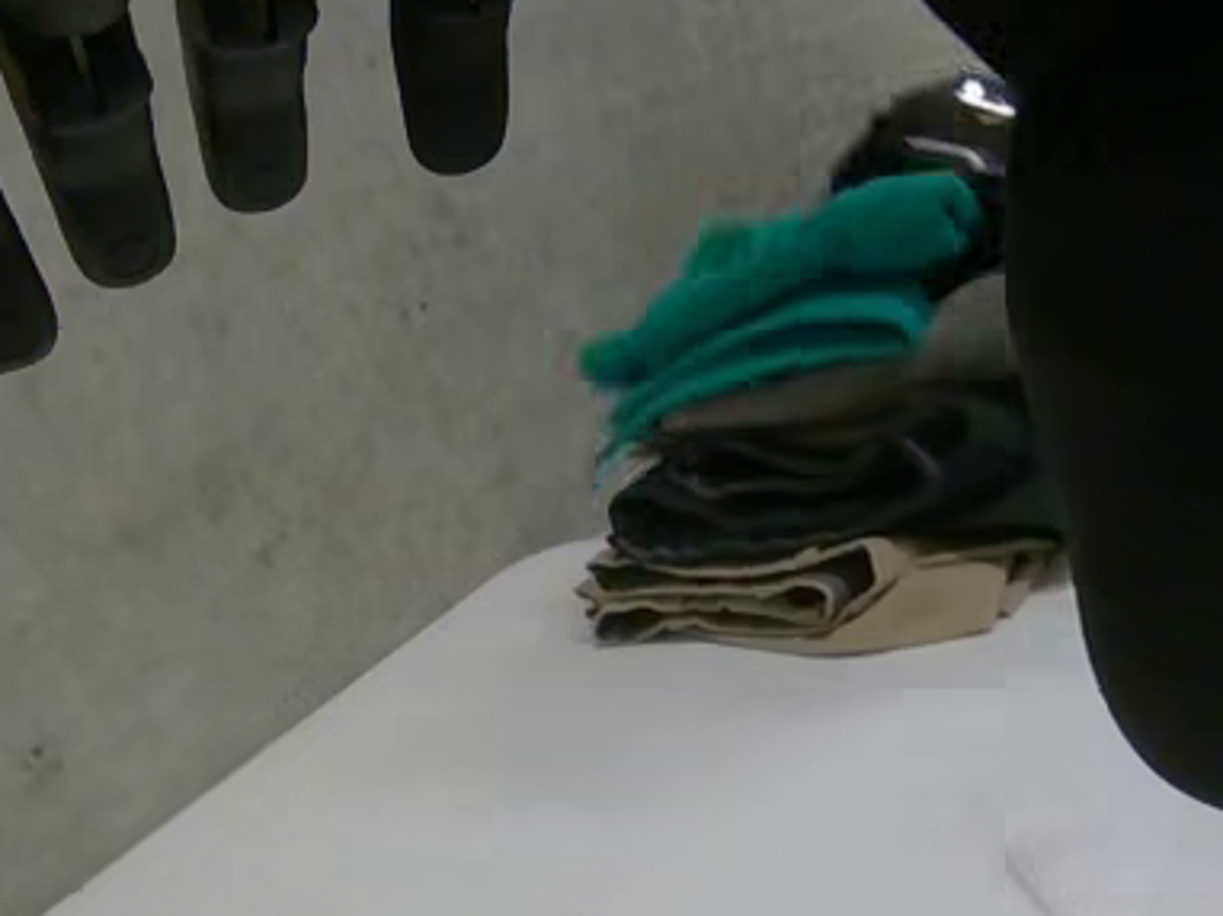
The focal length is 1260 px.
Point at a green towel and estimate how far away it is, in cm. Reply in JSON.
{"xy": [824, 286], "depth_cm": 58.2}
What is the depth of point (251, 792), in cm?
73.2
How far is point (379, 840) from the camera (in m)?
0.59
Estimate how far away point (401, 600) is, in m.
0.90
